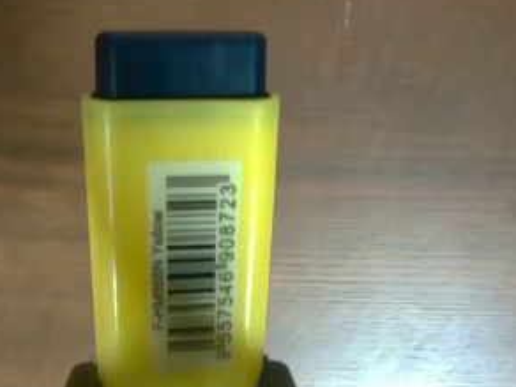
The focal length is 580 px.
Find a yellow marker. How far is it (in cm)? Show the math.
Position in the image: (181, 108)
Endpoints: (92, 266), (267, 266)
Apparent size = 267 - 92 = 175 px
True size ~ 2.4 cm
Depth = focal length * true size / apparent size = 580 * 2.4 / 175 = 8.0 cm
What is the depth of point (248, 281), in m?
0.080
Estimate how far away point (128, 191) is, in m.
0.075
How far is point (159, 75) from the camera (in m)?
0.073
